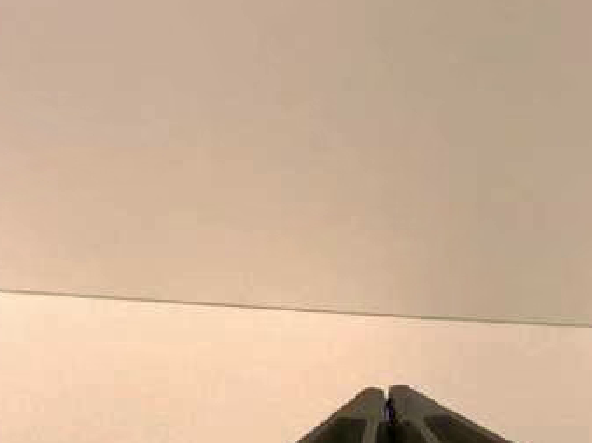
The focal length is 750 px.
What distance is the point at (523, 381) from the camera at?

around 25.3 in

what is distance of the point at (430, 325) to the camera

around 28.3 in

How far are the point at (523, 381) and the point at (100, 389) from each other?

around 15.2 in

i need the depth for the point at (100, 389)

around 27.1 in

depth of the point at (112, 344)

around 29.2 in

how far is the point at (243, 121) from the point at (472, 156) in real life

around 7.9 in

